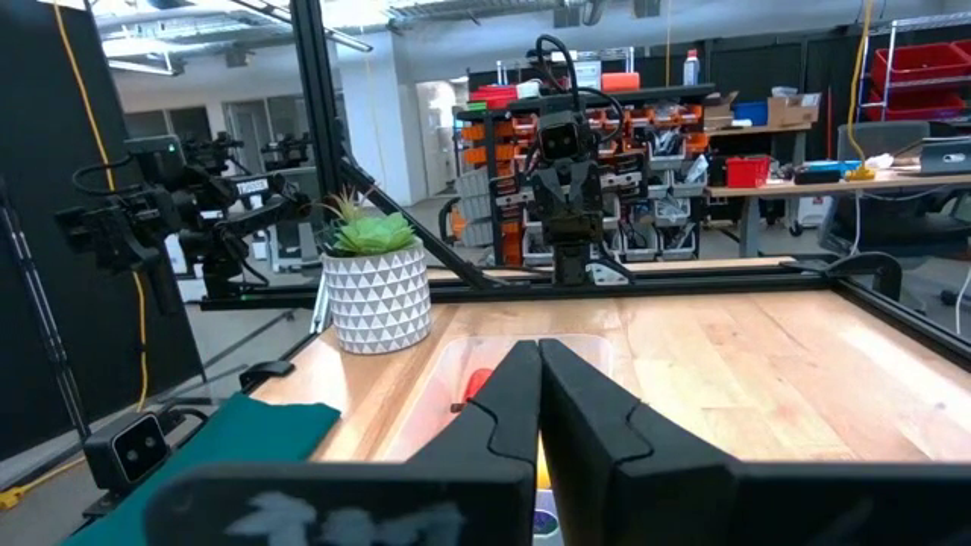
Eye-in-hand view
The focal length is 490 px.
For the white faceted pot, the width is 13 cm.
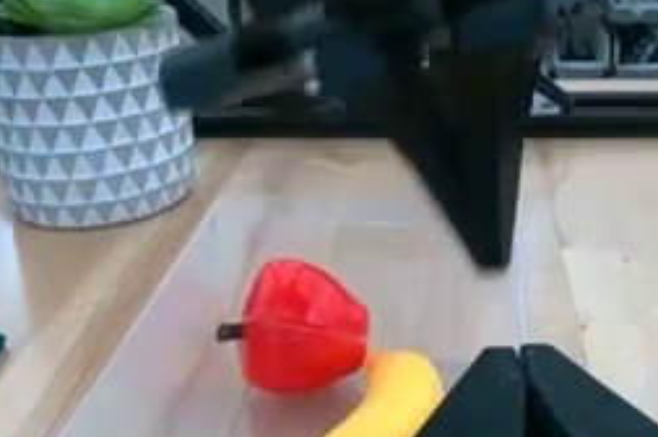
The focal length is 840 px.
For the red fruit, the width is 6 cm.
